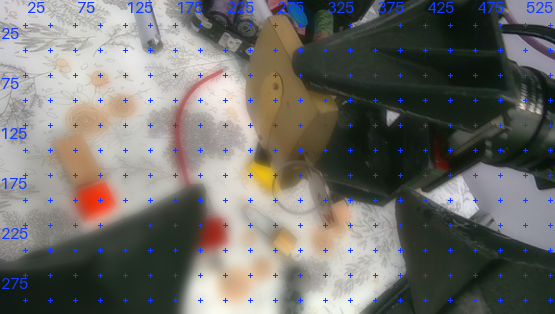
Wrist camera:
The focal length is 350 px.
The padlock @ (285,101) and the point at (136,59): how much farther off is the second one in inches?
The point at (136,59) is farther from the camera than the padlock @ (285,101) by 11.9 inches.

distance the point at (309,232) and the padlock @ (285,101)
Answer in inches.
The point at (309,232) and the padlock @ (285,101) sit about 14.5 inches from each other.

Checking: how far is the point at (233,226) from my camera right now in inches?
The camera sees the point at (233,226) at a depth of 16.7 inches.

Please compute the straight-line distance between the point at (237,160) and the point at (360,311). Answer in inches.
The direct distance between the point at (237,160) and the point at (360,311) works out to 10.6 inches.

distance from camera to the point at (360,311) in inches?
Seen from the camera, the point at (360,311) lies at a depth of 18.8 inches.

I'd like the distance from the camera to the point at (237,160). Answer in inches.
In this image, the depth of the point at (237,160) is roughly 18.3 inches.

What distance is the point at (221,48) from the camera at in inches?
Relative to the camera, the point at (221,48) sits at a depth of 20.8 inches.

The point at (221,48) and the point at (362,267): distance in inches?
The point at (362,267) lies at a distance from the point at (221,48) of about 15.4 inches.

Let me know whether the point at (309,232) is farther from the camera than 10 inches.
yes

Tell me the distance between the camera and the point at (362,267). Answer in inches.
Measured from the camera, the point at (362,267) is 20.2 inches away.

